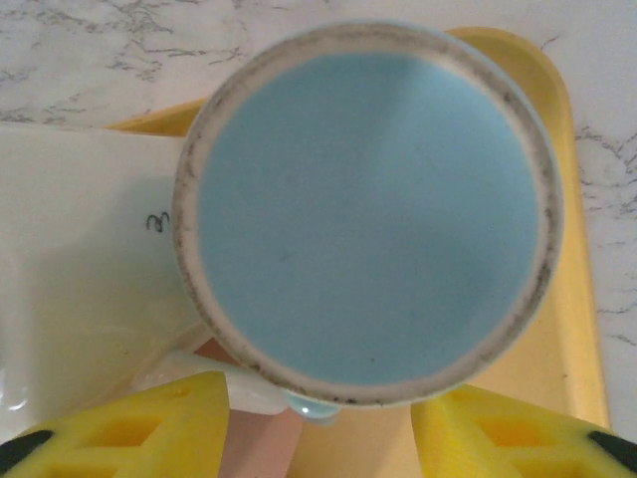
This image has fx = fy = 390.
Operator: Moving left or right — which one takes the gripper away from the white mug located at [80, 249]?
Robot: right
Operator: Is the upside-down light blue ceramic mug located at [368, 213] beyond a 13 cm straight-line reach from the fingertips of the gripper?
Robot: no
